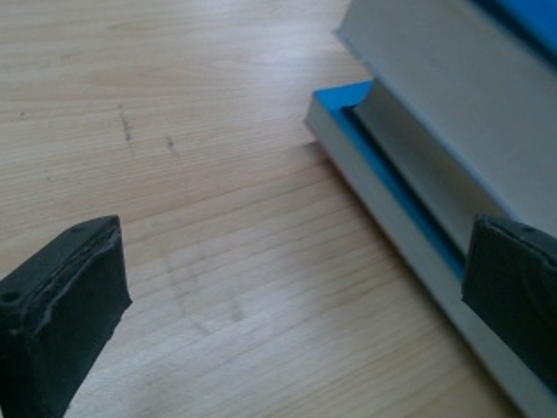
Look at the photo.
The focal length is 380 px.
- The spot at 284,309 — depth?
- It's roughly 166 mm from the lens.
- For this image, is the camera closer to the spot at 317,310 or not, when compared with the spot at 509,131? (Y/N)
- N
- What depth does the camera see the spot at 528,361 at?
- 81 mm.
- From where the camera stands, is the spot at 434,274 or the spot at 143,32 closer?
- Looks like the spot at 434,274.
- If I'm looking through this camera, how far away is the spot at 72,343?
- Roughly 68 mm.
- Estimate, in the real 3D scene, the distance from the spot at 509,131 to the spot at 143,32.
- roughly 238 mm
